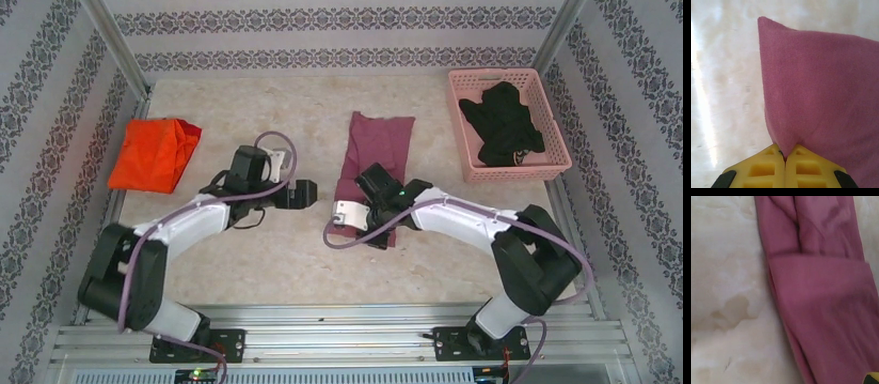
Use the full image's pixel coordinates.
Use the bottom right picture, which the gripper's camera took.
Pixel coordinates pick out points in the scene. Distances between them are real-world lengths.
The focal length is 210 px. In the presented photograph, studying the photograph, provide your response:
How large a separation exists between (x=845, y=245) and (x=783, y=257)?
0.110 m

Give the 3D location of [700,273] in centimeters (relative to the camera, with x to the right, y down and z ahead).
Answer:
(-7.3, -1.5, 17.7)

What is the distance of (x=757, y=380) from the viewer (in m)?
0.185

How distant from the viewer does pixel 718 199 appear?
208mm

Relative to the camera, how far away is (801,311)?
216 mm

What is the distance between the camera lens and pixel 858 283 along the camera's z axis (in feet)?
0.918

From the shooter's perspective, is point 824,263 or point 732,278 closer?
point 732,278

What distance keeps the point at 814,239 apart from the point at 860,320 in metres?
0.111

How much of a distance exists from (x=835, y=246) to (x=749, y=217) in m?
0.115

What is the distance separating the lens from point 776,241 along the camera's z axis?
0.227m

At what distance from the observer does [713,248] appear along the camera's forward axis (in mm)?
191

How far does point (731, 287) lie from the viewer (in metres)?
0.192

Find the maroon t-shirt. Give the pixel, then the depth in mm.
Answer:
(822, 279), 240 mm

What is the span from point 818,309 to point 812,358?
5.3 centimetres

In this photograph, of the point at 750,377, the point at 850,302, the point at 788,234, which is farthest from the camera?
the point at 850,302

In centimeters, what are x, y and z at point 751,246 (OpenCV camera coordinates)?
(-3.4, -4.4, 21.8)

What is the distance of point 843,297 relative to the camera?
25.9 cm

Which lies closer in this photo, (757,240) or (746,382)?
(746,382)
